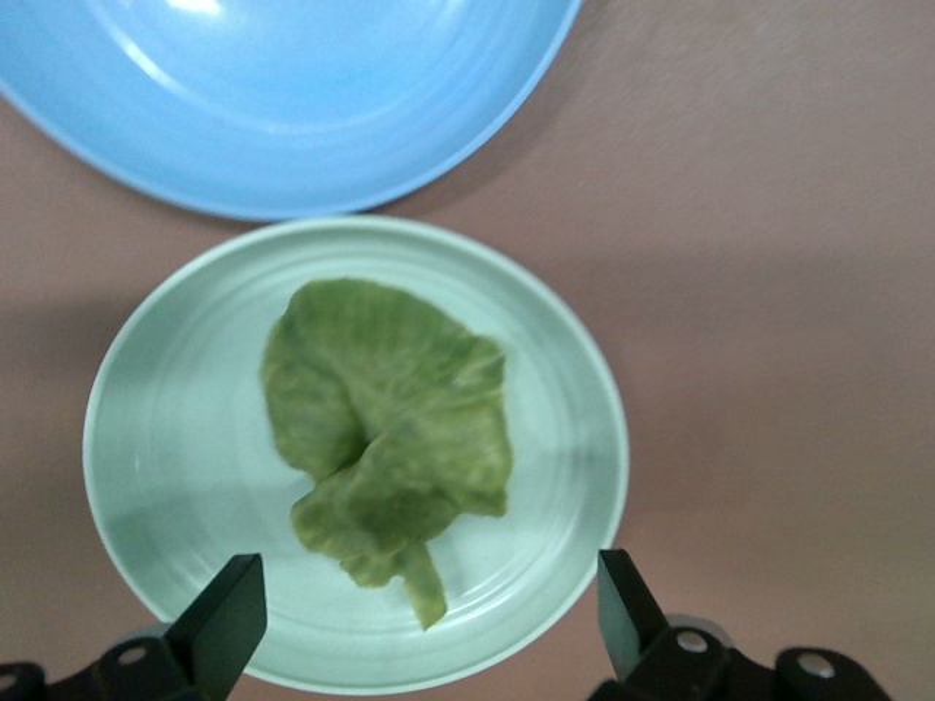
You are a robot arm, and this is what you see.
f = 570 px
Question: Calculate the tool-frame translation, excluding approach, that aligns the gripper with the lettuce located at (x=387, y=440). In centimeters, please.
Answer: In the end effector's frame, pointing the fingers straight at the lettuce located at (x=387, y=440) calls for a shift of 1.8 centimeters to the left and 2.6 centimeters up.

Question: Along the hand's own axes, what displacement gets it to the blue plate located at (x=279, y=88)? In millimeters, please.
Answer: Shift 54 millimeters to the left, 146 millimeters up and 47 millimeters forward.

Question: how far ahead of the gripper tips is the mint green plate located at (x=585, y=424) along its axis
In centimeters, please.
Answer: Something like 5.5 centimeters.

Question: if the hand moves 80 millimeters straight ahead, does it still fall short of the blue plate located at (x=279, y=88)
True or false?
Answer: False

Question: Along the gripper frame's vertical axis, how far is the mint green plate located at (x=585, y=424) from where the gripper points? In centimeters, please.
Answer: Shift 2.6 centimeters up.

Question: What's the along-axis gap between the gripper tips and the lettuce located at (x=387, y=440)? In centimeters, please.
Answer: Approximately 3.6 centimeters.

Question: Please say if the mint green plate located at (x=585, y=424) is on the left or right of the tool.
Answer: Right, that's it.

